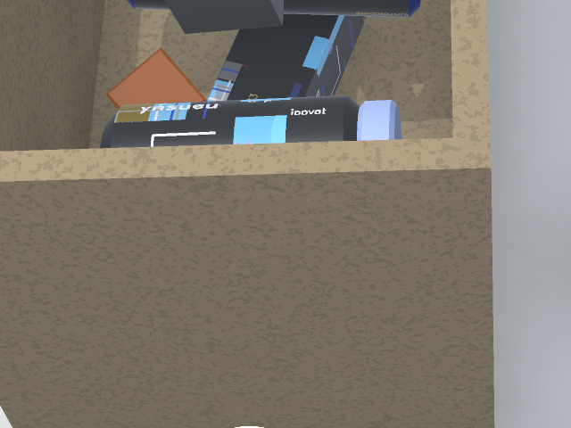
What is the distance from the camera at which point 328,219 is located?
0.59 m

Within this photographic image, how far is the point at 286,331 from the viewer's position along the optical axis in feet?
2.16

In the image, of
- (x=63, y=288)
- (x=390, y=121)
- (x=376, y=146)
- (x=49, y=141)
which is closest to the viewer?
(x=376, y=146)

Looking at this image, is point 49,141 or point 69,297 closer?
point 69,297

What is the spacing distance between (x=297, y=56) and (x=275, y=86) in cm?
1.9

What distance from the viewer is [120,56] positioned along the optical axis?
2.866ft

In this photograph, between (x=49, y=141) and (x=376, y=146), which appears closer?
(x=376, y=146)

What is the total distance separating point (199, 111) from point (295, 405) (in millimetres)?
126

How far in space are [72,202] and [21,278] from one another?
0.06 meters

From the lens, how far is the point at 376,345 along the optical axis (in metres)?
0.67

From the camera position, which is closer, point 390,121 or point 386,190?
point 386,190

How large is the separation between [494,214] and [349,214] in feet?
0.76

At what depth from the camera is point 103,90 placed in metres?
0.86

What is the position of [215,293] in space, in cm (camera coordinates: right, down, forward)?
(-2.5, 2.9, 63.7)

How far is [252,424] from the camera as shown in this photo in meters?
0.73

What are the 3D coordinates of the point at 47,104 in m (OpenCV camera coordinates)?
(-0.103, -0.047, 0.768)

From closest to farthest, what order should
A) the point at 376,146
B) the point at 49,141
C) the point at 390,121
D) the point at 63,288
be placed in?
the point at 376,146, the point at 63,288, the point at 390,121, the point at 49,141

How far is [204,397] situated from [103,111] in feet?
0.66

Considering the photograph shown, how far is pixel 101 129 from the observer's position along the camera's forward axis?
85.2cm

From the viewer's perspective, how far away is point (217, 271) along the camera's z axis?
62.3cm

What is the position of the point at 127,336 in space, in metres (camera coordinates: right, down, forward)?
(-0.060, 0.046, 0.668)

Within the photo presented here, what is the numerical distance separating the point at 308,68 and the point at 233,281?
20.1 cm

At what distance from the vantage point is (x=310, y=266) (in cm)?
61.7
